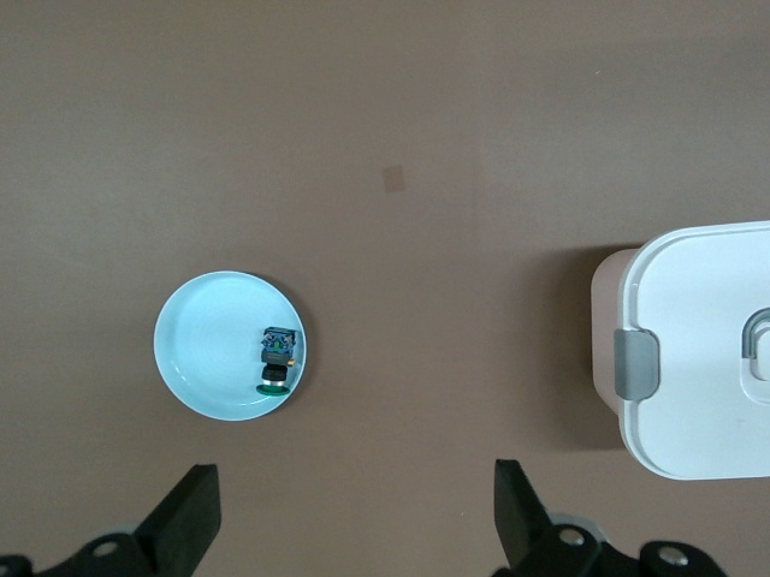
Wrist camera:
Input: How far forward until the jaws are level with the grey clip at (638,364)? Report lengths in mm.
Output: Something like 248 millimeters.
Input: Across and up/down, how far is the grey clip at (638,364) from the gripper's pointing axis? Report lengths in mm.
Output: Move 232 millimeters right and 23 millimeters down.
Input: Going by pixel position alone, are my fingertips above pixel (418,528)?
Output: Yes.
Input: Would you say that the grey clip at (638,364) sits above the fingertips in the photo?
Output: Yes.
